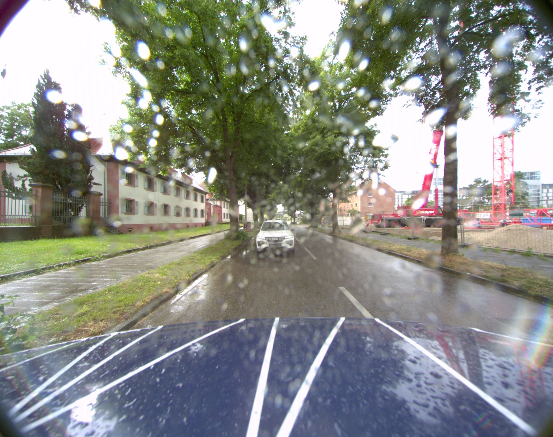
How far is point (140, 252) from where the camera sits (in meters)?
8.79

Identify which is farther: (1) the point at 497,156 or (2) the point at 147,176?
(1) the point at 497,156

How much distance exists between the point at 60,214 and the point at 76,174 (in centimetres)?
331

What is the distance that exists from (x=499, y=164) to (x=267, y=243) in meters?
58.6

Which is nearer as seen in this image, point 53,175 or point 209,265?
point 209,265

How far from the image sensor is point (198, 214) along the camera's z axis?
36.6 metres

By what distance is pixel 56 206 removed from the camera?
1404 centimetres

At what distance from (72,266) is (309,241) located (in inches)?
455

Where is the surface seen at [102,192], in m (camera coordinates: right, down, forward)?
(-16.17, -2.63, 17.91)

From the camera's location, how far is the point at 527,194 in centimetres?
6842

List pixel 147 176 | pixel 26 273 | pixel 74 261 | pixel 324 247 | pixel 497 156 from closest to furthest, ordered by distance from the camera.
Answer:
1. pixel 26 273
2. pixel 74 261
3. pixel 324 247
4. pixel 147 176
5. pixel 497 156

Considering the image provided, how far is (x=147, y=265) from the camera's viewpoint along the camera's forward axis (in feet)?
22.2

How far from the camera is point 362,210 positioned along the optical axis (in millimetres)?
52293

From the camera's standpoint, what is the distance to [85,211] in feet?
58.7

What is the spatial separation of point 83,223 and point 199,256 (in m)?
17.7

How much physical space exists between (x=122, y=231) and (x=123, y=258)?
14202 mm

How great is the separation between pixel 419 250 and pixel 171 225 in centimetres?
2832

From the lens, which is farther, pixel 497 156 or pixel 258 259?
pixel 497 156

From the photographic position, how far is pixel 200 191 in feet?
123

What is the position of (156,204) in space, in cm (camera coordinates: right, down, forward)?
(-1503, -198, 2404)

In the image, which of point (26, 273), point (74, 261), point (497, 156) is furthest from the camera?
point (497, 156)

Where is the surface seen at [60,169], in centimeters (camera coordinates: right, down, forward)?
(-1563, -370, 1398)

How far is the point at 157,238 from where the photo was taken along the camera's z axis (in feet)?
43.4
